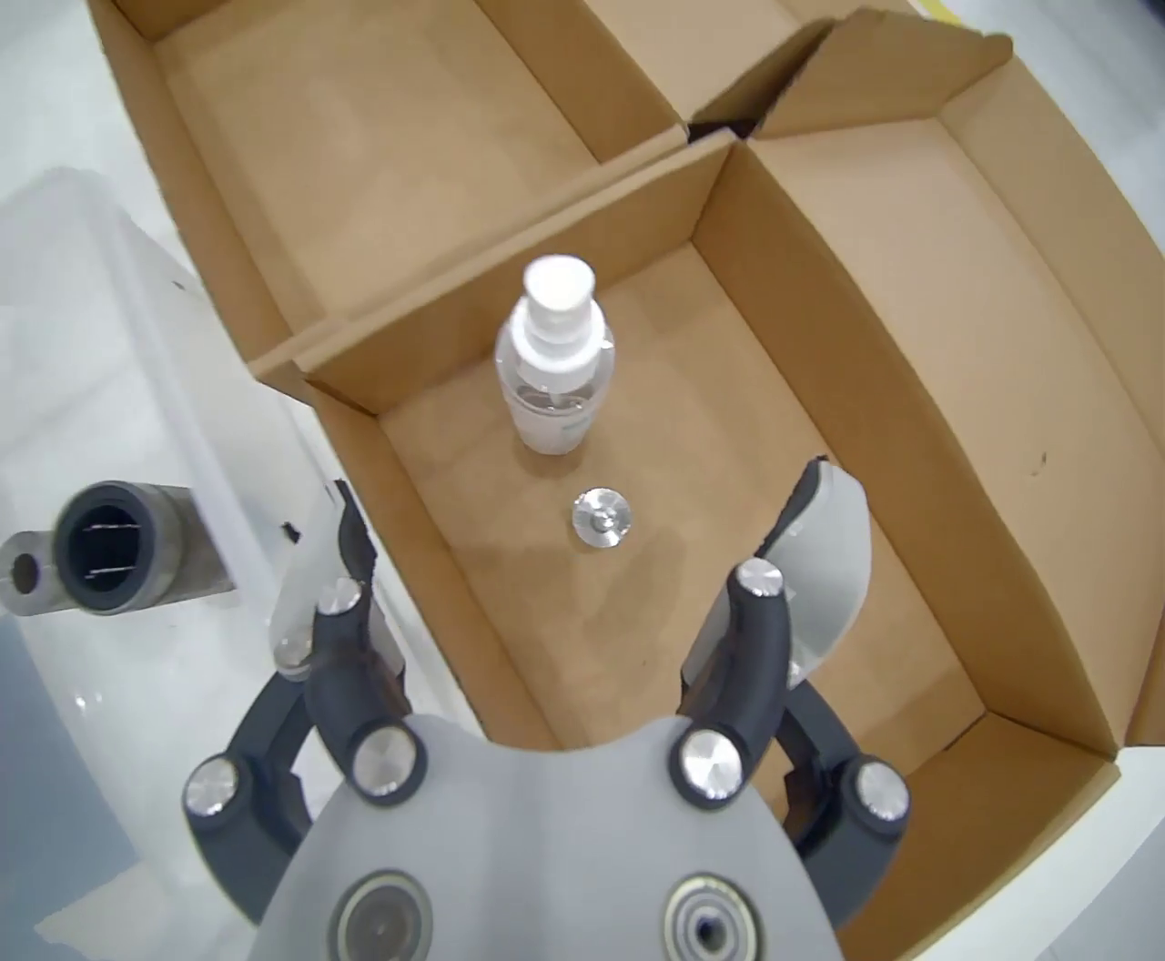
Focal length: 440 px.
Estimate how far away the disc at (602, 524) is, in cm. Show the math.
True span ≈ 3.0 cm
Edges: (602, 488), (602, 548)
Span in pixels = 548 - 488 = 60 px
Depth = focal length · true span / span in pixels = 440 · 3.0 / 60 = 22.0 cm
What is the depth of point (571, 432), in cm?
17.5
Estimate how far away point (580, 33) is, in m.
0.202
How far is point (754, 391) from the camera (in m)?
0.234
